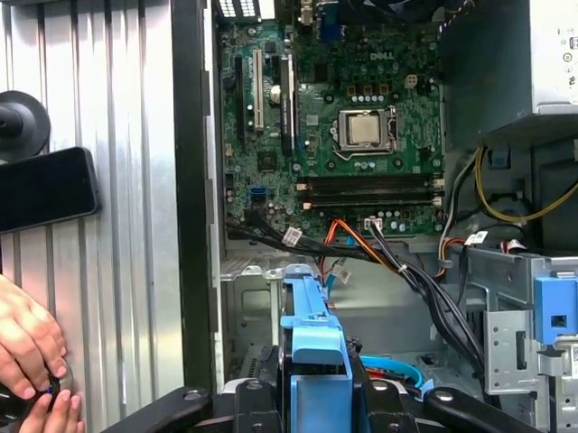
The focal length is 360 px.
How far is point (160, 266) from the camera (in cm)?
41.6
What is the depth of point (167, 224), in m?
0.416
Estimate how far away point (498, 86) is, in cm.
30.1
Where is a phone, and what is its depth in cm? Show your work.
Location: (47, 188)
Edge pixels: (38, 156), (51, 221)
Apparent size = √((51 - 38)² + (221 - 156)²) = 66 px
Actual size ≈ 7.7 cm
Distance from the camera = focal length × actual size / apparent size = 360 × 7.7 / 66 = 42.0 cm
